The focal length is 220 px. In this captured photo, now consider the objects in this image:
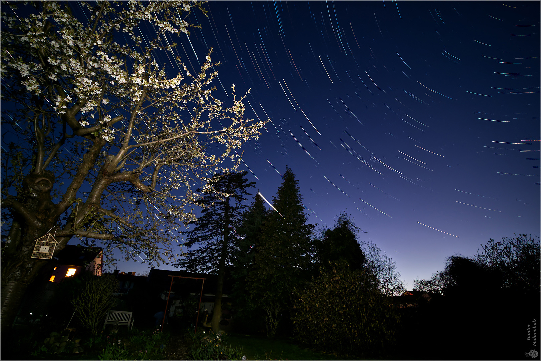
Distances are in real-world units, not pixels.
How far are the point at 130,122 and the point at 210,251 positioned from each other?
17.0 metres

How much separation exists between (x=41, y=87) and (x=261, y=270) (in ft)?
54.3

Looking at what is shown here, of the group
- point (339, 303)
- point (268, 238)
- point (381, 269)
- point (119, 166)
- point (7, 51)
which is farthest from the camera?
point (381, 269)

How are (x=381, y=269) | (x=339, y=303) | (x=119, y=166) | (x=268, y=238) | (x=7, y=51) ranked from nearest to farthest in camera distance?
(x=7, y=51), (x=119, y=166), (x=339, y=303), (x=268, y=238), (x=381, y=269)

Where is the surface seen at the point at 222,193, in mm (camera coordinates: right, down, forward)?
(-1874, 519, 8828)

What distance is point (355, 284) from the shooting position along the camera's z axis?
37.2 feet

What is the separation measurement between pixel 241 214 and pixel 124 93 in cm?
1805

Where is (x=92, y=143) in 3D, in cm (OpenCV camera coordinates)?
(-612, -127, 771)

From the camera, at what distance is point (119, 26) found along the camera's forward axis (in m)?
6.85

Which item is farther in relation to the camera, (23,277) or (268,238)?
(268,238)

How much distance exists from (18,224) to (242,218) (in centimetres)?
1876

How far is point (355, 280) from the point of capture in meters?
11.4

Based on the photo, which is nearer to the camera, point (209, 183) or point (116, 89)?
point (116, 89)

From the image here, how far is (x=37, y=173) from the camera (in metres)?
6.15

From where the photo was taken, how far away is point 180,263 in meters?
21.4

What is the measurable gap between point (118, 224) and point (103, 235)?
0.58 metres

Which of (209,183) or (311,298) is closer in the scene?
(209,183)

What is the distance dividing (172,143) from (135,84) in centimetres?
236

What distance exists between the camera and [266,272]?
17.9 m

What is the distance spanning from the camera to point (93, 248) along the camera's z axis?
670 centimetres

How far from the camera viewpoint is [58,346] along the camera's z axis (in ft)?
26.2

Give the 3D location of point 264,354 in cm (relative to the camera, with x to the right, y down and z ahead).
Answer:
(-28, 796, 1029)

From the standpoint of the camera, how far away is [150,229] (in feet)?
22.8
